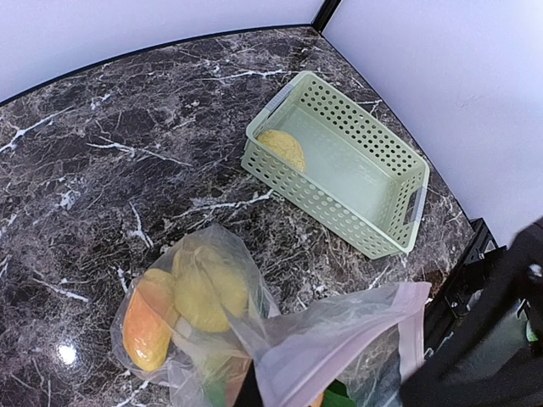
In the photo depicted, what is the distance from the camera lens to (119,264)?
0.335m

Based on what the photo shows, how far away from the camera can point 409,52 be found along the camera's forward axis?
1.982ft

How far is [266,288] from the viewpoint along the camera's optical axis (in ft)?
1.238

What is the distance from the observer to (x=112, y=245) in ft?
1.119

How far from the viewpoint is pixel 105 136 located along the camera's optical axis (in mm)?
395

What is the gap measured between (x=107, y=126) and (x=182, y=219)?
0.646 ft

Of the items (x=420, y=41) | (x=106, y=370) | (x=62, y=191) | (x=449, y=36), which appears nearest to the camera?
(x=106, y=370)

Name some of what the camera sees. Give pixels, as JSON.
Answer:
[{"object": "zip-top bag", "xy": [237, 339]}]

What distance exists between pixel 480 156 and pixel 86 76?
2.869ft

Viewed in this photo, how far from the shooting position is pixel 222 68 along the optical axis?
1.729 ft

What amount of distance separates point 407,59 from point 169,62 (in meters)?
0.569

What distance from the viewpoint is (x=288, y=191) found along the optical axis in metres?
0.428

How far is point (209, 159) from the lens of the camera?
1.430ft

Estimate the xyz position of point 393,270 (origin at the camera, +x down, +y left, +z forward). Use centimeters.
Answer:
(11.5, -22.4, 46.4)

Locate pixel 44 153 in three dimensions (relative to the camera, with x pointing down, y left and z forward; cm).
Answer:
(-7.7, 33.3, 35.0)

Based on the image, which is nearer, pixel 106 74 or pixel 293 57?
pixel 106 74

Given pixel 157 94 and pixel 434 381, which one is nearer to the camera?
pixel 434 381

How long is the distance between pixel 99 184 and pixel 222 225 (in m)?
0.187
